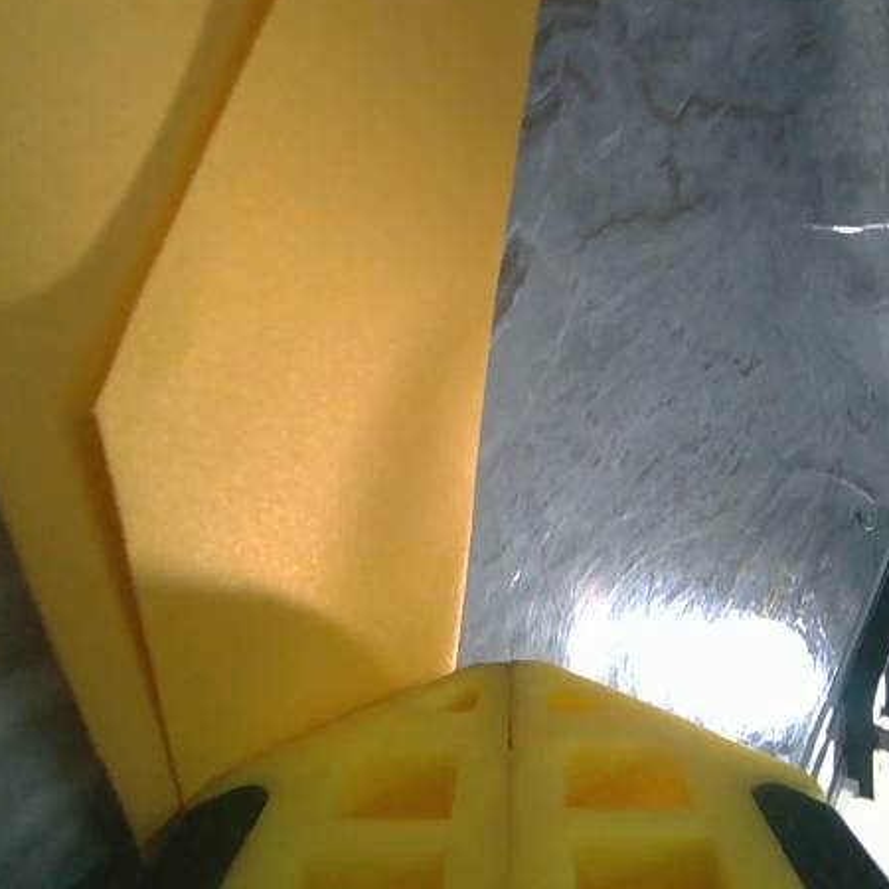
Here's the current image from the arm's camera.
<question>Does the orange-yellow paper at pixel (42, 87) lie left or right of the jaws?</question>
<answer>left</answer>
